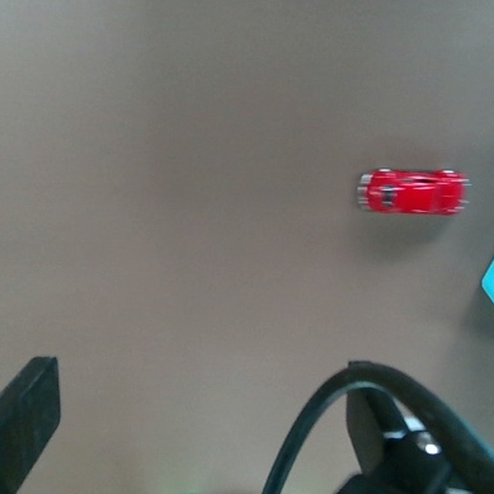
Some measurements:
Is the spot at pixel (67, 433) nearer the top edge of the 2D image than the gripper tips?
No.
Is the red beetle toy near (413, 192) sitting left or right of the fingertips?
Right!
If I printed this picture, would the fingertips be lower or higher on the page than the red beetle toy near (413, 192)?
The fingertips are lower in the picture.
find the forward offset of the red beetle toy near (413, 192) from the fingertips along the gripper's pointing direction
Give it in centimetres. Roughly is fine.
Around 33cm forward.
